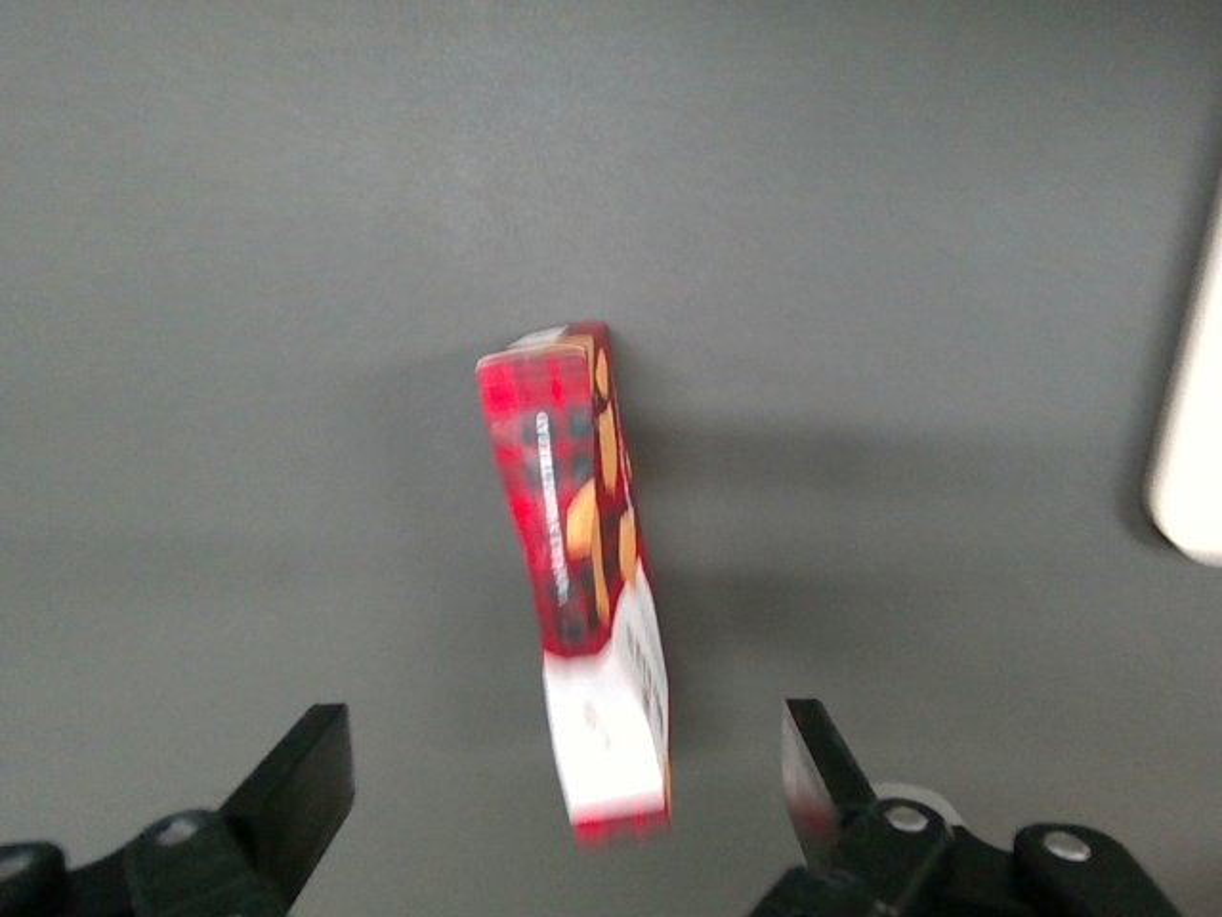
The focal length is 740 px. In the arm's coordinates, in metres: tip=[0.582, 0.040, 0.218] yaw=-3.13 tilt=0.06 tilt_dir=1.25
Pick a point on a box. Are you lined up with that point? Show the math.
Box: pixel (579, 545)
Going straight down, the gripper lands at: (588, 533)
Gap right in the image: about -0.004 m
Gap up in the image: about -0.005 m
Image right, in the arm's axes = (cos(yaw), sin(yaw)) = (cos(-3.13), sin(-3.13)) = (-1.000, -0.012)
Image up, in the arm's axes = (-sin(yaw), cos(yaw)) = (0.012, -1.000)
Move = gap right * image right + gap up * image up = -0.004 * (-1.000, -0.012) + (-0.005) * (0.012, -1.000) = (0.004, 0.005) m
New position = tip + move = (0.582, 0.040) + (0.004, 0.005) = (0.586, 0.045) m
Distance to move = sqrt(0.004^2 + 0.005^2) = 0.006 m
Lined up (within 0.02 m)? 0.006 < 0.02, so yes
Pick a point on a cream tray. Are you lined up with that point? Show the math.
Cream tray: pixel (1188, 449)
Going straight down, the gripper lands at: (588, 533)
Gap right in the image: about 0.298 m
Gap up in the image: about 0.012 m
Image right, in the arm's axes = (cos(yaw), sin(yaw)) = (cos(-3.13), sin(-3.13)) = (-1.000, -0.012)
Image up, in the arm's axes = (-sin(yaw), cos(yaw)) = (0.012, -1.000)
Move = gap right * image right + gap up * image up = 0.298 * (-1.000, -0.012) + 0.012 * (0.012, -1.000) = (-0.298, -0.016) m
New position = tip + move = (0.582, 0.040) + (-0.298, -0.016) = (0.284, 0.024) m
Distance to move = sqrt((-0.298)^2 + (-0.016)^2) = 0.298 m
Lined up (within 0.02 m)? 0.298 >= 0.02, so no
